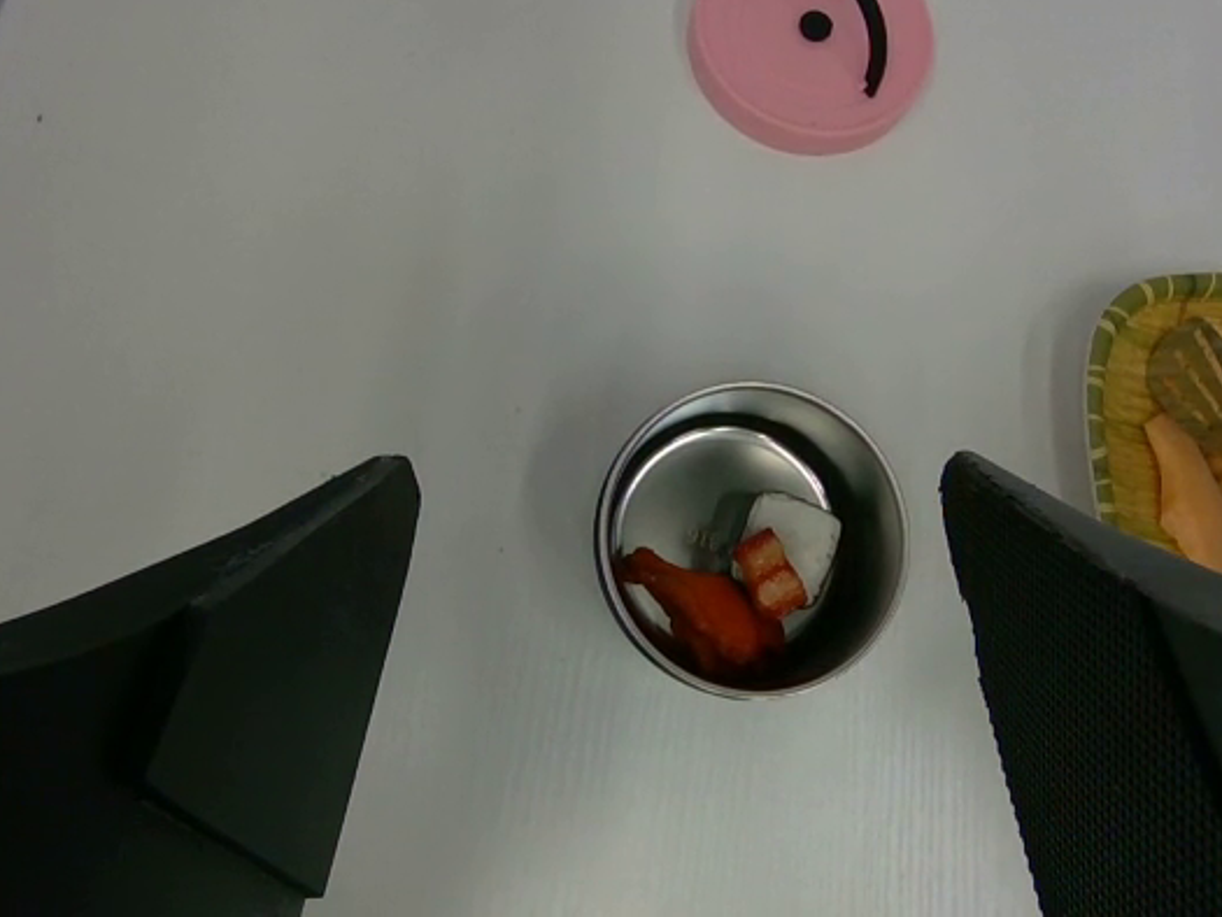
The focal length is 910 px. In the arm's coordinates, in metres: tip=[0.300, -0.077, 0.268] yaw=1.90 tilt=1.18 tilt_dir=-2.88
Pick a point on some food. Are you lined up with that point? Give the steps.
Food: pixel (1195, 508)
Where the gripper would land, going straight down: (600, 569)
Offset right in the picture ≈ 0.269 m
Offset up in the picture ≈ 0.030 m
Picture right, in the arm's axes = (cos(yaw), sin(yaw)) = (cos(1.90), sin(1.90)) = (-0.323, 0.946)
Picture up, in the arm's axes = (-sin(yaw), cos(yaw)) = (-0.946, -0.323)
Move = offset right × picture right + offset up × picture up = 0.269 × (-0.323, 0.946) + 0.030 × (-0.946, -0.323) = (-0.115, 0.245) m
New position = tip + move = (0.300, -0.077) + (-0.115, 0.245) = (0.185, 0.168) m
Length of the move = √((-0.115)² + 0.245²) = 0.271 m
Lined up (within 0.02 m)? 0.271 ≥ 0.02, so no
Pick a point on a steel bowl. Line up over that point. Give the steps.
Steel bowl: pixel (729, 445)
Where the gripper would land, going straight down: (600, 569)
Offset right in the picture ≈ 0.057 m
Offset up in the picture ≈ 0.056 m
Picture right, in the arm's axes = (cos(yaw), sin(yaw)) = (cos(1.90), sin(1.90)) = (-0.323, 0.946)
Picture up, in the arm's axes = (-sin(yaw), cos(yaw)) = (-0.946, -0.323)
Move = offset right × picture right + offset up × picture up = 0.057 × (-0.323, 0.946) + 0.056 × (-0.946, -0.323) = (-0.071, 0.036) m
New position = tip + move = (0.300, -0.077) + (-0.071, 0.036) = (0.229, -0.041) m
Length of the move = √((-0.071)² + 0.036²) = 0.080 m
Lined up already (within 0.02 m)? 0.080 ≥ 0.02, so no
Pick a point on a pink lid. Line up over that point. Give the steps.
Pink lid: pixel (811, 31)
Where the gripper would land, going straight down: (600, 569)
Offset right in the picture ≈ 0.100 m
Offset up in the picture ≈ 0.261 m
Picture right, in the arm's axes = (cos(yaw), sin(yaw)) = (cos(1.90), sin(1.90)) = (-0.323, 0.946)
Picture up, in the arm's axes = (-sin(yaw), cos(yaw)) = (-0.946, -0.323)
Move = offset right × picture right + offset up × picture up = 0.100 × (-0.323, 0.946) + 0.261 × (-0.946, -0.323) = (-0.279, 0.010) m
New position = tip + move = (0.300, -0.077) + (-0.279, 0.010) = (0.021, -0.067) m
Length of the move = √((-0.279)² + 0.010²) = 0.279 m
Lined up already (within 0.02 m)? 0.279 ≥ 0.02, so no
